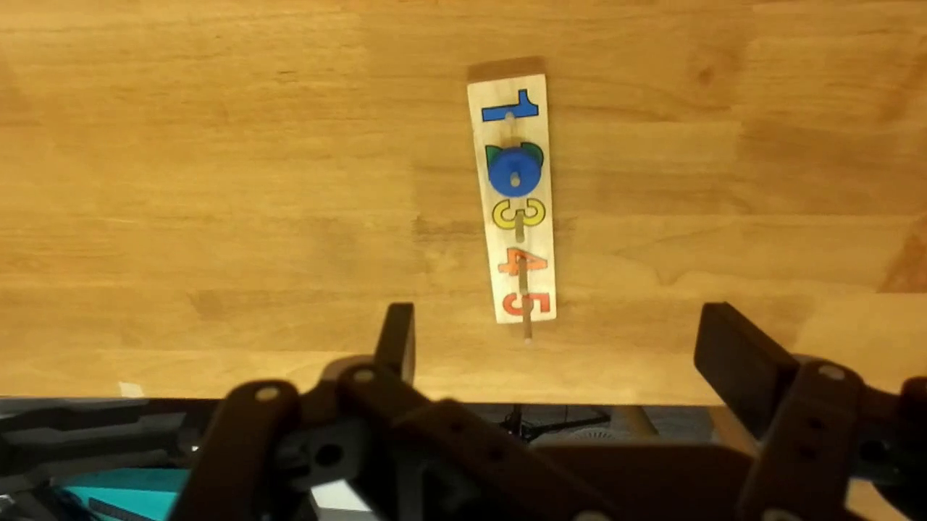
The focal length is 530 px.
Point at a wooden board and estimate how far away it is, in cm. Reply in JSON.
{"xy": [544, 239], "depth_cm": 43.3}
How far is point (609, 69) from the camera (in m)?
0.361
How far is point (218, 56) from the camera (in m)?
0.367
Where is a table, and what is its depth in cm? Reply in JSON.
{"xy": [253, 218], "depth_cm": 44.0}
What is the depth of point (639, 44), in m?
0.352
